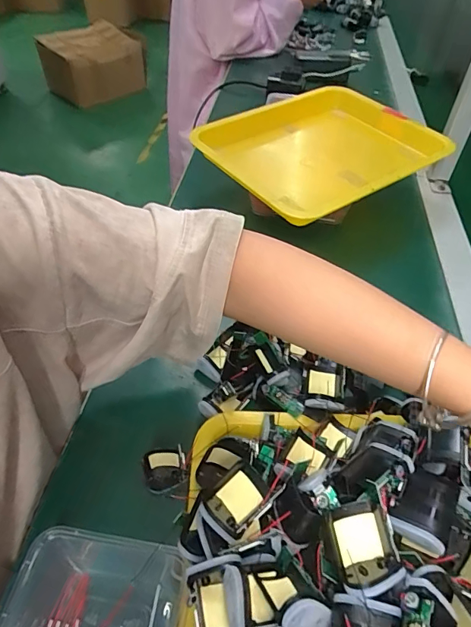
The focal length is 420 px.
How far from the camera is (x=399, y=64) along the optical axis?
1.05m

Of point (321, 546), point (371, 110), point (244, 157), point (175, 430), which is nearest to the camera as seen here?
point (321, 546)

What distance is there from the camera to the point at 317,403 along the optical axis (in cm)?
37.4

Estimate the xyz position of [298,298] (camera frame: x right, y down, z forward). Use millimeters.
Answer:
(40, -9, 266)

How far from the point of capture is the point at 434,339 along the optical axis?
25.2cm

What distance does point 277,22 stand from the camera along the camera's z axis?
1.06 metres

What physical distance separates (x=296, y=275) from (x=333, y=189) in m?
0.36

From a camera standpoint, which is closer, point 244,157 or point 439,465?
point 439,465

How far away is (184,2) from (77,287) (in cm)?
104.6

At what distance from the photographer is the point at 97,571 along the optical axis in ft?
1.05

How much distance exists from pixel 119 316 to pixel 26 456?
0.13m

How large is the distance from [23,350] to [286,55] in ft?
3.59

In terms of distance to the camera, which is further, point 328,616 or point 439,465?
point 439,465

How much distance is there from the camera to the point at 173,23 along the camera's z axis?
1090 millimetres

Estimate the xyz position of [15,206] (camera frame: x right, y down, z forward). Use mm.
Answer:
(-119, -58, 229)

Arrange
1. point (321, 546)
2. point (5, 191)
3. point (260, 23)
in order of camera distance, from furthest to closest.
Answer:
point (260, 23)
point (321, 546)
point (5, 191)

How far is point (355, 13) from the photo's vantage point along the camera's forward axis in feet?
4.24

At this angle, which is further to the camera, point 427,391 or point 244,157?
point 244,157

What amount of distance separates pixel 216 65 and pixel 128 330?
39.46 inches

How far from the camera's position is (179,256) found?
0.26 m

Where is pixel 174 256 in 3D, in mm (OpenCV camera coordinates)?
(-37, -35, 257)

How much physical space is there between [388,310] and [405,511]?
5.01 inches

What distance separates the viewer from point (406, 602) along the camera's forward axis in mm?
221
